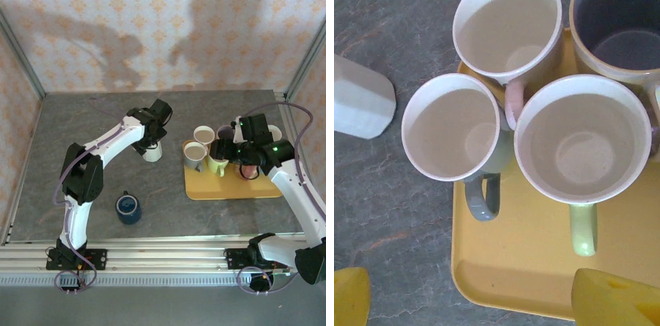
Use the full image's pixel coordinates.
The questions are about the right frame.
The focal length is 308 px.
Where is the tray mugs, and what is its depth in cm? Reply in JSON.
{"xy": [581, 138], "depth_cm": 28.0}
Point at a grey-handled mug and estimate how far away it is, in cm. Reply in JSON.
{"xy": [450, 125], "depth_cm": 28.0}
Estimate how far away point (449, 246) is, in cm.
33.3
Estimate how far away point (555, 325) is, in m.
0.284
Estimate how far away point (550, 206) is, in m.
0.294
